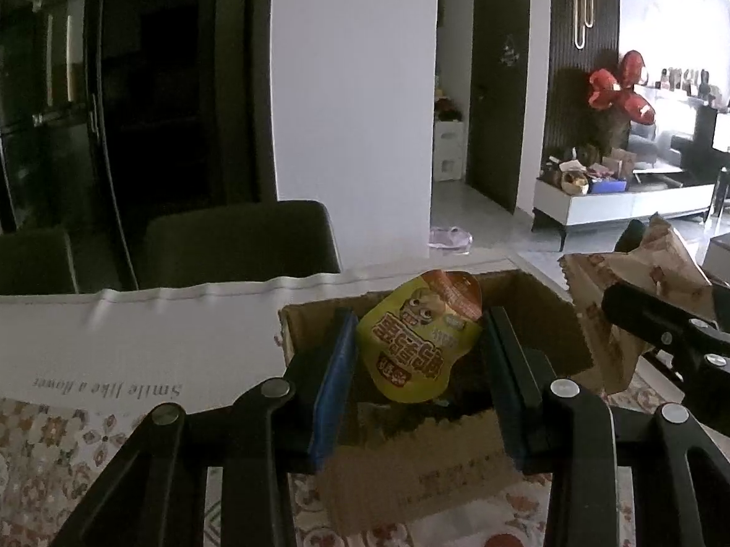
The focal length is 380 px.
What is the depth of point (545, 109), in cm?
239.6
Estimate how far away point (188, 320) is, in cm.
48.4
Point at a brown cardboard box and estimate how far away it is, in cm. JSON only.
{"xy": [428, 469], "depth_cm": 20.9}
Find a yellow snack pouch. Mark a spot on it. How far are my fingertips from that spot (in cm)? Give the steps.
Where the fingertips would meet: at (417, 320), depth ≈ 13.1 cm
Yellow snack pouch: at (411, 340), depth ≈ 11.0 cm
Ahead = object depth − fingertip depth = 11.0 − 13.1 = -2.1 cm
Right of the fingertips ≈ -0.2 cm
Down from the fingertips ≈ 0.1 cm
Distance = √(ahead² + right² + down²) = √((-2.1)² + (-0.2)² + 0.1²) = 2.1 cm
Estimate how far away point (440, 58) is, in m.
3.895
